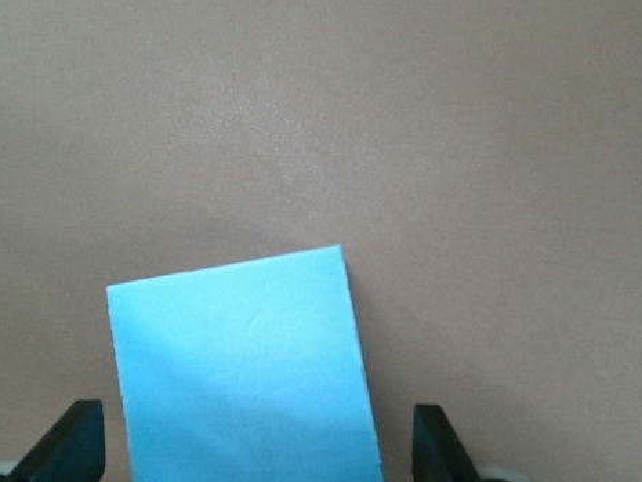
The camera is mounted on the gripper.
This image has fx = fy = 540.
(1) distance camera the block near x=243, y=383
Answer 'not visible' if you can't see it.
Solution: It's 5.1 inches away.
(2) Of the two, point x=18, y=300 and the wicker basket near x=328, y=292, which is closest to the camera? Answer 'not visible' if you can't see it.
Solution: not visible
